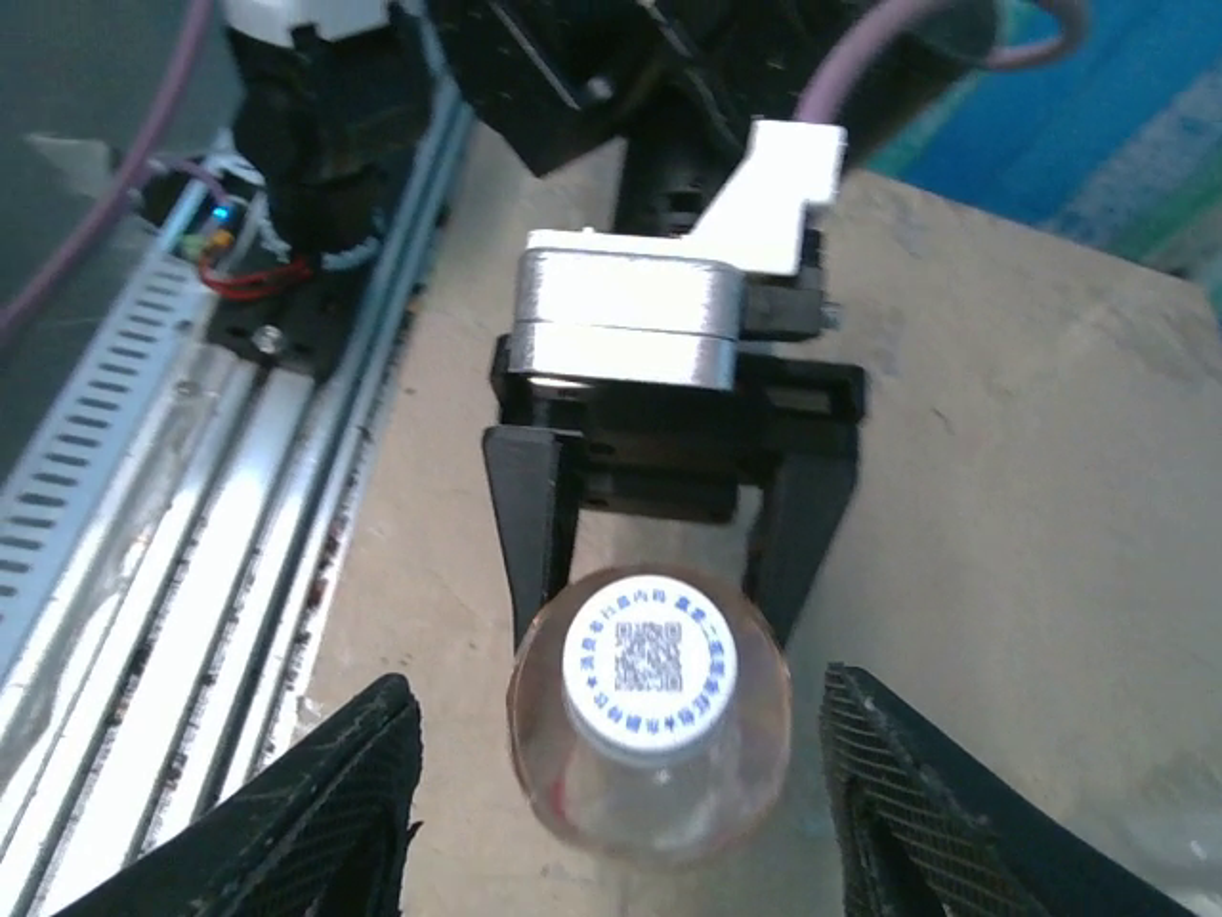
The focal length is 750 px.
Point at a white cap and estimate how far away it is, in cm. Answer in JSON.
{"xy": [652, 658], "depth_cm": 12.3}
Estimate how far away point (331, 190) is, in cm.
38.9
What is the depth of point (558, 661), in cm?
16.0
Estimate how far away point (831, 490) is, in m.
0.187
